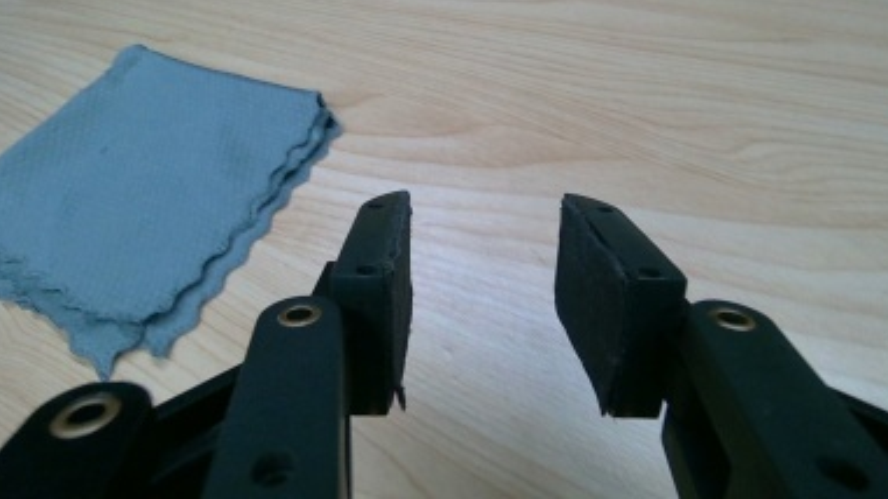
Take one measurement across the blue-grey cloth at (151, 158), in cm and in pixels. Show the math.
True span ≈ 12.1 cm
Opposite edges: (37, 309), (216, 73)
Apparent span = √((216 - 37)² + (309 - 73)²) = 296 px
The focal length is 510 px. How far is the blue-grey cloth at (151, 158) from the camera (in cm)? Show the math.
Distance = focal length × true span / apparent span = 510 × 12.1 / 296 = 20.8 cm
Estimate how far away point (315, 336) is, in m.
0.064
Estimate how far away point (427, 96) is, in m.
0.223
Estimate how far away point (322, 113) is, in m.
0.215
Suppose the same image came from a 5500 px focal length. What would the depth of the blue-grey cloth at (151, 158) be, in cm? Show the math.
Distance = focal length × true span / apparent span = 5500 × 12.1 / 296 = 224.8 cm
